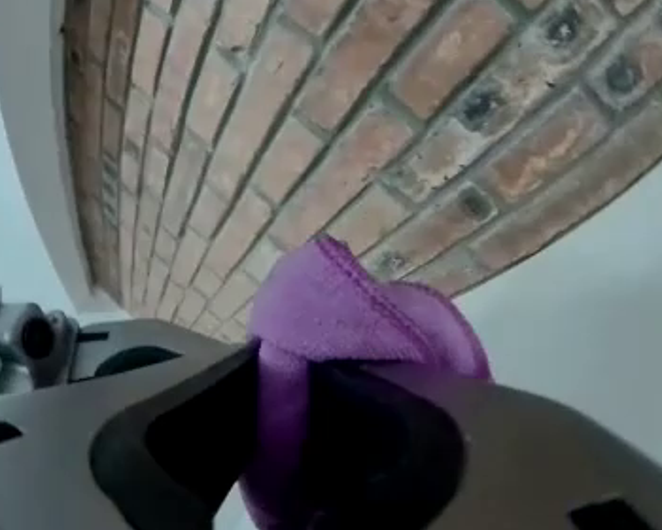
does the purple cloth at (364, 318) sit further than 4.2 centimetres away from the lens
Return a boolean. true
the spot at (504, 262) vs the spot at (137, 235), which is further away The spot at (137, 235) is more distant.
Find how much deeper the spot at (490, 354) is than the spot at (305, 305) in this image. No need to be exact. Around 18 centimetres, I think.
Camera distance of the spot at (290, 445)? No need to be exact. 10 centimetres from the camera.
